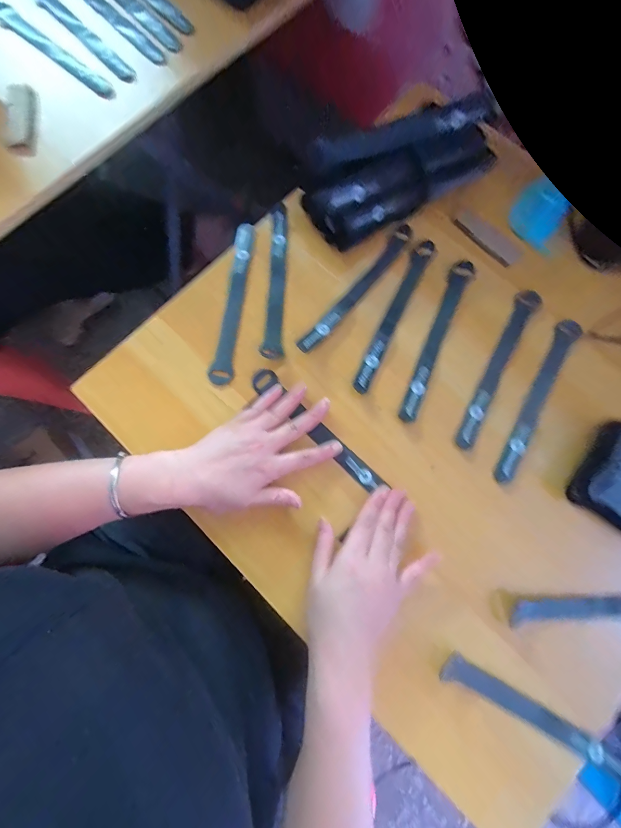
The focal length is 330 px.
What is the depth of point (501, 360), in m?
0.35
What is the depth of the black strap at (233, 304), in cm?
37.1
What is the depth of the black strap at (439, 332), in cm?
36.6
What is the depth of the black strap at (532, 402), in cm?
35.6
